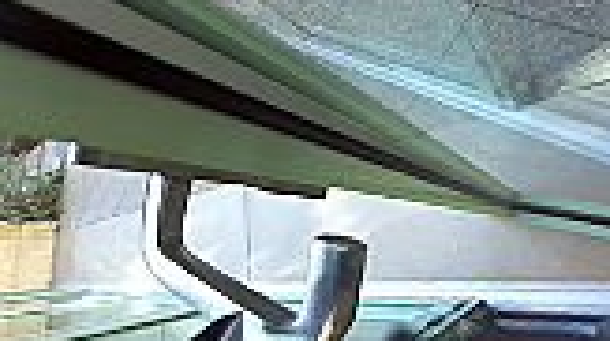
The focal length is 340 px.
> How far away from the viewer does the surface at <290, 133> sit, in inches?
Roughly 6.7 in from the viewpoint.
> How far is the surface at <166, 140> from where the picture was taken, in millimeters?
Approximately 133 mm.
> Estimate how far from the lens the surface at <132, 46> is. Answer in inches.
Depth: 4.1 in.
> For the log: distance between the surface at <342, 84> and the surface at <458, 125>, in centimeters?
Best guess: 103.2 cm.
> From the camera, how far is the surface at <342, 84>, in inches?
The surface at <342, 84> sits about 8.9 in away.
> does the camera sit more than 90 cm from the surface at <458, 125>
yes
